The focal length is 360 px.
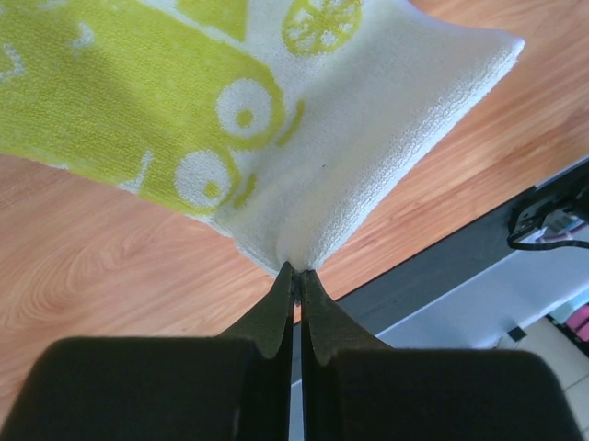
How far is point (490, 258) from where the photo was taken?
0.424 m

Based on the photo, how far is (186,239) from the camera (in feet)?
0.682

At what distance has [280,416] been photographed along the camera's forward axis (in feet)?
0.205

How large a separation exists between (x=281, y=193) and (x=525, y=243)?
363 millimetres

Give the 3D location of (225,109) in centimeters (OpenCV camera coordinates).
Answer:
(-3.1, -4.7, 14.9)

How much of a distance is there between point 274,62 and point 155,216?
100 mm

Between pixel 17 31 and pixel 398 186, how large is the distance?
0.221 m

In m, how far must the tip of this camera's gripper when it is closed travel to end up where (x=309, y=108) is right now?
0.071

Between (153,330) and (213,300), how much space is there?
1.81 inches

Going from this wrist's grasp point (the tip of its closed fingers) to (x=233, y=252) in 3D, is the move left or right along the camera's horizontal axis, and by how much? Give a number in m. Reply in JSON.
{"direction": "left", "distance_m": 0.042}

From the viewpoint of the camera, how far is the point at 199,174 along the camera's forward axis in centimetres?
15.8

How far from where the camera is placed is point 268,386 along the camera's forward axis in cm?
4.8

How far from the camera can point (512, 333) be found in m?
0.734

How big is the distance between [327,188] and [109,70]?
8.8 cm

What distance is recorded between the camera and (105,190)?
166mm

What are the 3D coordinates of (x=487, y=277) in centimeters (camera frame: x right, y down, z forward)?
(24.2, 7.0, 46.2)

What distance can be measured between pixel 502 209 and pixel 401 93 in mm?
269

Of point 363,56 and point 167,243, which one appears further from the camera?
point 167,243

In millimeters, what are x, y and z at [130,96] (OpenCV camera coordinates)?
(-63, -47, 132)

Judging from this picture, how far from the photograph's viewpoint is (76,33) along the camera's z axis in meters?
0.113

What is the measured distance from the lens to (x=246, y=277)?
25.6cm

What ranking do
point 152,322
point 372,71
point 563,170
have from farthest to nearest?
point 563,170 > point 152,322 > point 372,71

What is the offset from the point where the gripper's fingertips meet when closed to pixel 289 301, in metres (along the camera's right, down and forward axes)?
(-0.002, 0.002, -0.048)

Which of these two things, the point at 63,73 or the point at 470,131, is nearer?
the point at 63,73

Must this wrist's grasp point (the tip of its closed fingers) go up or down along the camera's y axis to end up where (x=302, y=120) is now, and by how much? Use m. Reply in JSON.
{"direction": "up", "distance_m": 0.065}

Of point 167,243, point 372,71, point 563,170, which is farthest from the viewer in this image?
point 563,170

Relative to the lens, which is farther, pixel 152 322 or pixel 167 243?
pixel 152 322
